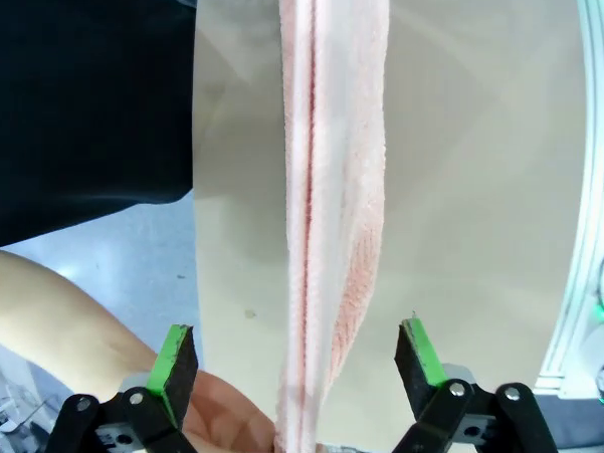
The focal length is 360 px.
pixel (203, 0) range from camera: 20.0 inches
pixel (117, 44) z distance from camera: 15.4 inches
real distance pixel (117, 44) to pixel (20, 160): 7.7 inches
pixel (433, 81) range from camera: 17.3 inches
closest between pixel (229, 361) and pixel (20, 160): Pixel (20, 160)
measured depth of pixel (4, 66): 10.1 inches
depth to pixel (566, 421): 55.4 inches
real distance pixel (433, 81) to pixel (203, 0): 15.3 inches
